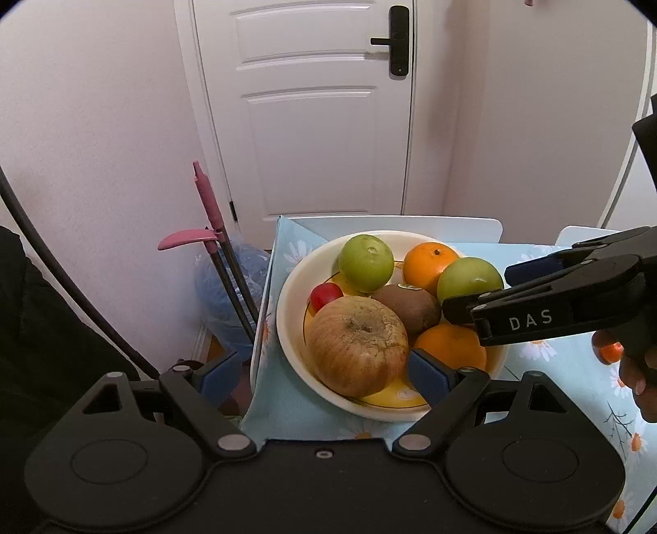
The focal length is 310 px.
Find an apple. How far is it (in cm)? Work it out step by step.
Pixel: (327, 291)
Endpoints: (310, 302), (338, 286)
Size in pixels = √((338 - 310)² + (302 - 286)²) = 32 px
Real size ≈ 2.9 cm
Distance from the camera = focal length × real size / size in pixels = 310 × 2.9 / 32 = 28.1 cm
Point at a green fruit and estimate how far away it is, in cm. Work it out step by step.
Pixel: (366, 262)
Endpoints: (347, 281), (385, 243)
Size in pixels = √((385 - 347)² + (281 - 243)²) = 54 px
Real size ≈ 5.0 cm
Distance from the camera = focal length × real size / size in pixels = 310 × 5.0 / 54 = 28.7 cm
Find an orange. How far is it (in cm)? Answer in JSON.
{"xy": [455, 345], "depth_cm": 20.2}
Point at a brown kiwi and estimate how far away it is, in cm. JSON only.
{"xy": [416, 307], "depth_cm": 22.9}
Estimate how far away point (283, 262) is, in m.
0.291
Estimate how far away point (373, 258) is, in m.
0.270
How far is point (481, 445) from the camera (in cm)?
5.5
